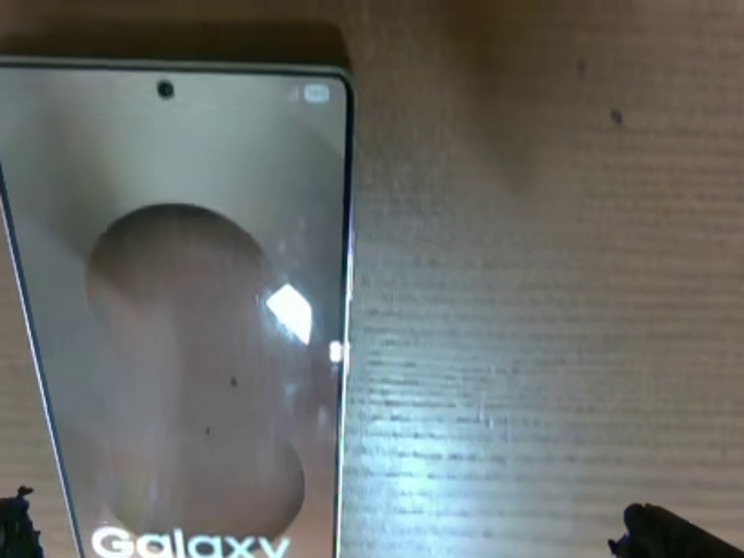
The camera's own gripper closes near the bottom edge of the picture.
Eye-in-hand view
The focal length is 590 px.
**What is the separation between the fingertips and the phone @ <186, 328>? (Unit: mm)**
70 mm

